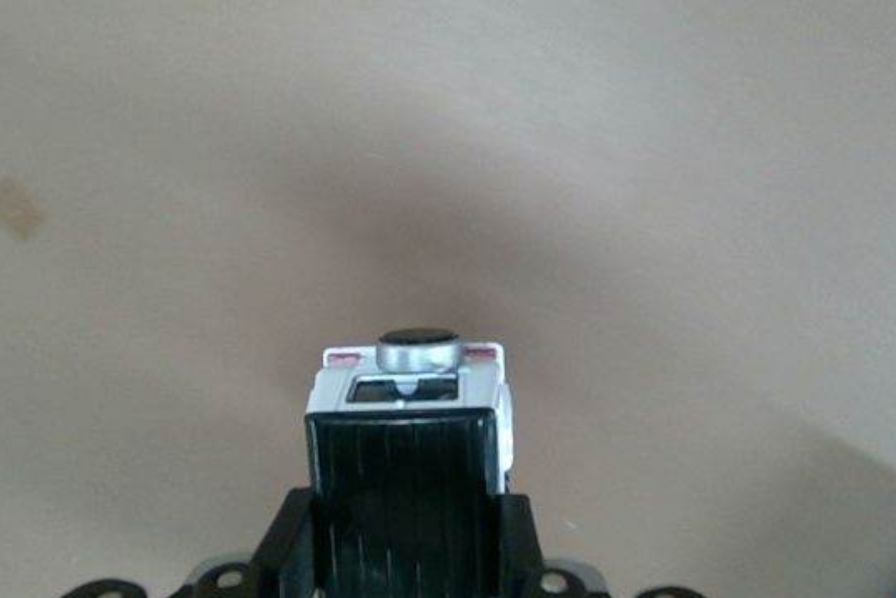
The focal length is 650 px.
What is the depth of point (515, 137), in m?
0.321
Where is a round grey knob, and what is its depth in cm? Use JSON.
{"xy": [423, 350], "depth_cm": 16.2}
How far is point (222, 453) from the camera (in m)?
0.369
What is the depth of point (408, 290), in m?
0.342
